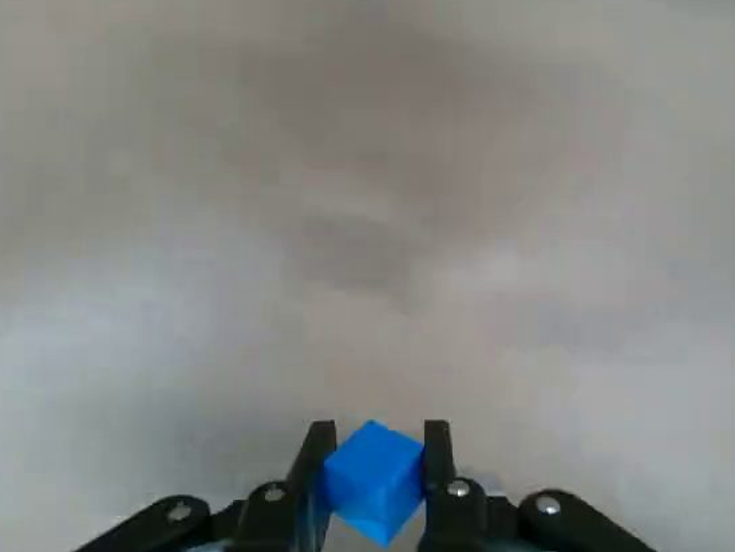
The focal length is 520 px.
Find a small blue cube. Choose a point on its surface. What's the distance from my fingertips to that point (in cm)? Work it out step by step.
Where the fingertips would meet: pixel (383, 442), depth ≈ 15.6 cm
Small blue cube: pixel (372, 478), depth ≈ 12.4 cm
Forward = object depth - fingertip depth = 12.4 - 15.6 = -3.2 cm
Right of the fingertips ≈ -0.1 cm
Down from the fingertips ≈ -0.2 cm
Straight-line distance = √(forward² + right² + down²) = √((-3.2)² + (-0.1)² + (-0.2)²) = 3.2 cm
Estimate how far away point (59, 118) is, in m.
0.204
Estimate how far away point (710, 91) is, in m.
0.168
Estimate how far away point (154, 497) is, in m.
0.240
